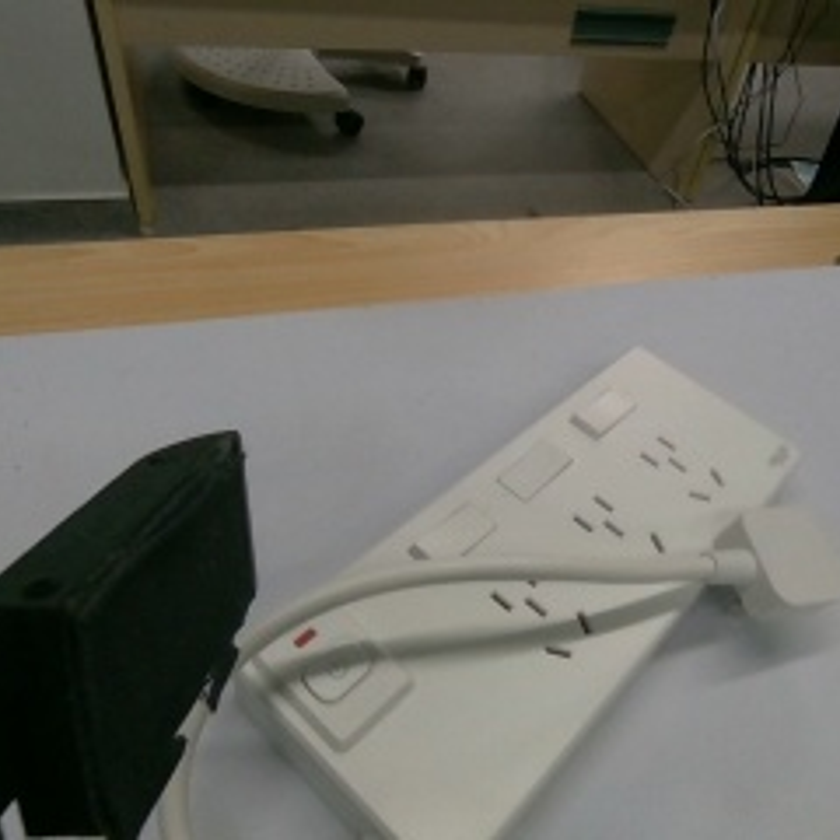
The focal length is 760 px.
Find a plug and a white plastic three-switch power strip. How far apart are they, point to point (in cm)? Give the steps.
Plug: at (796, 582), depth ≈ 24.6 cm
White plastic three-switch power strip: at (432, 694), depth ≈ 21.4 cm
Gap in the image plane ≈ 11.8 cm
Depth gap = 24.6 - 21.4 = 3.2 cm
Distance = sqrt(gap in the image plane^2 + depth gap^2) = sqrt(11.8^2 + 3.2^2) = 12.2 cm
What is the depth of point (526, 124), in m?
2.004
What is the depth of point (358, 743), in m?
0.202
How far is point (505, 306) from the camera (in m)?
0.384
